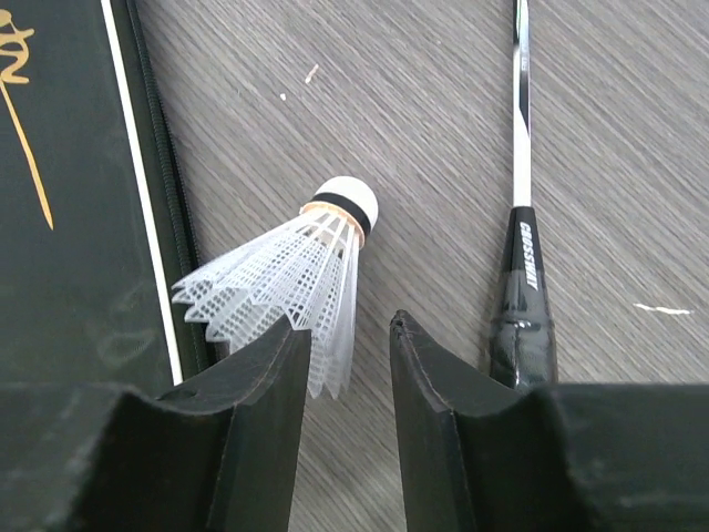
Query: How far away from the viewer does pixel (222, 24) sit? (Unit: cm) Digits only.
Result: 20.4
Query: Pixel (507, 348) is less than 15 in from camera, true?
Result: Yep.
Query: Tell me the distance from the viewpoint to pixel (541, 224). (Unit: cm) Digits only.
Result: 18.8
